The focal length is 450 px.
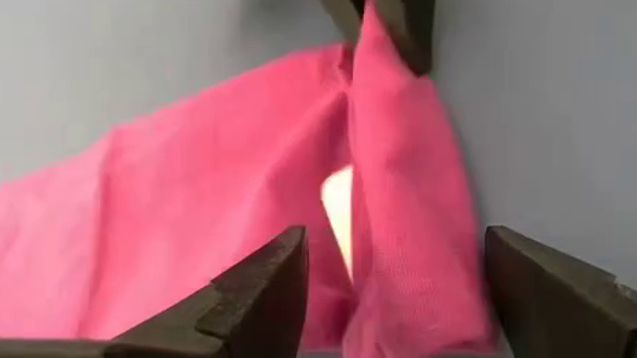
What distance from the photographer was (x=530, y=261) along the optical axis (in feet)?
0.264

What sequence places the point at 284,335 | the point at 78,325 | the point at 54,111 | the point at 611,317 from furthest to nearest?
the point at 54,111 → the point at 78,325 → the point at 284,335 → the point at 611,317

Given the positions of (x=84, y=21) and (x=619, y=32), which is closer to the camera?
(x=619, y=32)

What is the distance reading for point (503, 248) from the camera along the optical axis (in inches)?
3.65

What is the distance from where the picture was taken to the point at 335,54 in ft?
0.527

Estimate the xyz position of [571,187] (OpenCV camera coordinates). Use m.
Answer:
(0.069, 0.002, 0.115)

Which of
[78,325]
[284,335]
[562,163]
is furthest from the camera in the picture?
[78,325]

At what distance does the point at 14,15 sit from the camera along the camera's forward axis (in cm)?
40.8

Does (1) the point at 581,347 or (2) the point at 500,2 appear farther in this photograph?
(2) the point at 500,2

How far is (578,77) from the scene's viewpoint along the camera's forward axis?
12.7cm

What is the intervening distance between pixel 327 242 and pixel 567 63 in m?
0.091

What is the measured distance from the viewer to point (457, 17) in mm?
160

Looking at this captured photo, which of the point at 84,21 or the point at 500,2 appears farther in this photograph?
the point at 84,21

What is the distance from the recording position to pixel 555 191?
117mm

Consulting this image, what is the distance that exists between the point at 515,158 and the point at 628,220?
3.4 centimetres

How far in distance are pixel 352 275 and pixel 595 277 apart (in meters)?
0.063

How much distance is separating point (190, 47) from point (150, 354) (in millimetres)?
223

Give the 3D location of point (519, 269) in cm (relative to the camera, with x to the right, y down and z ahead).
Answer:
(4.0, 1.8, 8.4)

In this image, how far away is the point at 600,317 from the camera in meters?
0.060

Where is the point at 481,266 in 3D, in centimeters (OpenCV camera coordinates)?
(4.1, 2.2, 11.0)

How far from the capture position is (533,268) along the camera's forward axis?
0.079 meters

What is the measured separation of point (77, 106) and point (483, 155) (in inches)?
9.60

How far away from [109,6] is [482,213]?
0.985 ft
